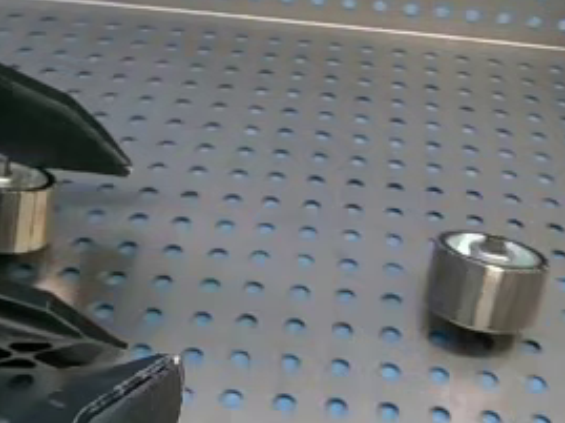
1. How far does the spot at pixel (x=263, y=200) lie from the point of view of this shot?
It's 0.308 m away.
2. Distance of the spot at pixel (x=387, y=333) from camera < 0.2 m?
No
3. Could you work out the distance between the spot at pixel (x=116, y=192) and the spot at pixel (x=137, y=266)?
About 0.040 m apart.
4. What is the depth value of the spot at pixel (x=200, y=417)?
0.234 m from the camera.
5. In this image, is the spot at pixel (x=372, y=386) over 0.2 m away from the camera?
Yes
6. Verify: the spot at pixel (x=116, y=192) has smaller depth from the camera than the spot at pixel (x=391, y=41).
Yes
7. Where along the depth axis is the spot at pixel (x=137, y=266), counting from the camera?
Roughly 0.280 m.
8. Determine the distance from the spot at pixel (x=387, y=333) to the spot at pixel (x=372, y=386).
~0.023 m
